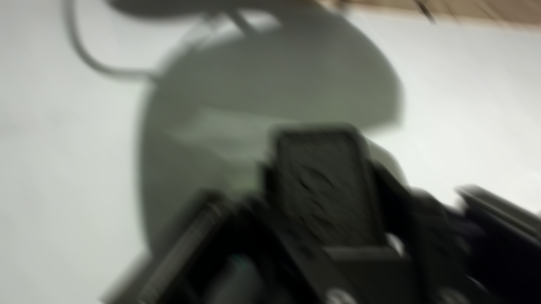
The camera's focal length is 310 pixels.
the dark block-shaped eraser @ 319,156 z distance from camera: 16.4 cm
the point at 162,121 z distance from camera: 25.4 cm
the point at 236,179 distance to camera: 22.2 cm
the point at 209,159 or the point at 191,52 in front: the point at 209,159
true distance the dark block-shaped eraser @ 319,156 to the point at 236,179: 7.9 cm
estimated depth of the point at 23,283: 15.9 cm
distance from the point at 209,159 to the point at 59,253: 10.6 cm
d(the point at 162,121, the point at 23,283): 13.8 cm
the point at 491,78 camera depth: 37.1 cm
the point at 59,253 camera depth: 17.0 cm
